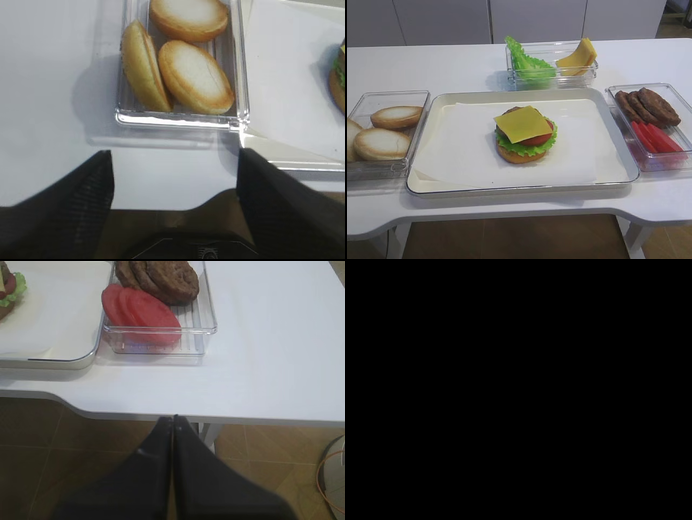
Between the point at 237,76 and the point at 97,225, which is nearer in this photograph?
the point at 97,225

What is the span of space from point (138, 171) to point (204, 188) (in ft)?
0.243

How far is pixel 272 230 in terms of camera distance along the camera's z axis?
0.087 metres

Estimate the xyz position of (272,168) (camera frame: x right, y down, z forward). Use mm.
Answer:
(36, 19, 97)

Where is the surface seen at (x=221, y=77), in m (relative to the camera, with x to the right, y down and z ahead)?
(0.054, -0.044, 0.292)

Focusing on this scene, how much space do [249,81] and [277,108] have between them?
0.048 metres

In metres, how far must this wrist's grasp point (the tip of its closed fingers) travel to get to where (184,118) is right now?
0.139

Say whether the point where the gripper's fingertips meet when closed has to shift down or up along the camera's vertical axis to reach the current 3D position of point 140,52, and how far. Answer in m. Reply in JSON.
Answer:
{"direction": "up", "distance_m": 0.084}

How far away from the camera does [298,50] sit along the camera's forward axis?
364mm

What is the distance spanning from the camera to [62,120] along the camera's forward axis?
286 mm

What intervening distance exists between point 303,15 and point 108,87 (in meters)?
0.297

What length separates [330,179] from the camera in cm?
31.5

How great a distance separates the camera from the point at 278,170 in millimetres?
95

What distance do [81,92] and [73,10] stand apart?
11.0 centimetres

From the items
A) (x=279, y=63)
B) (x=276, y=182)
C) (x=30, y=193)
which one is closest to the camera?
(x=276, y=182)

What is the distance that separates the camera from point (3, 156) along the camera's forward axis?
0.875ft

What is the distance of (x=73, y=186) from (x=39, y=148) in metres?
0.218

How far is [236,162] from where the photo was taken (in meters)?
0.304

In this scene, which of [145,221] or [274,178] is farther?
[145,221]

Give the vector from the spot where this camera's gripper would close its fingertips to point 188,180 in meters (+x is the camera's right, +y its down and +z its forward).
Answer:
(0.016, 0.041, 0.168)

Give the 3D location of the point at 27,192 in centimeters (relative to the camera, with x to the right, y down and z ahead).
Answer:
(-14.2, 7.3, 26.1)

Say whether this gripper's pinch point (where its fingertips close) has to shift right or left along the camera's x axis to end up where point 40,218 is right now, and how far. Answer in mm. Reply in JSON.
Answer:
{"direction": "left", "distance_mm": 34}

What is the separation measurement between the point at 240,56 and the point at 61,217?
27.1 centimetres

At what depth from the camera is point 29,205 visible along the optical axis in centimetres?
7.3

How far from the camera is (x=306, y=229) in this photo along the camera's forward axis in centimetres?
6.4

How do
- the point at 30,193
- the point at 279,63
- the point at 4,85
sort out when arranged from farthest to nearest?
the point at 279,63 > the point at 4,85 > the point at 30,193

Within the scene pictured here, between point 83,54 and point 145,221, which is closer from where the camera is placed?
point 145,221
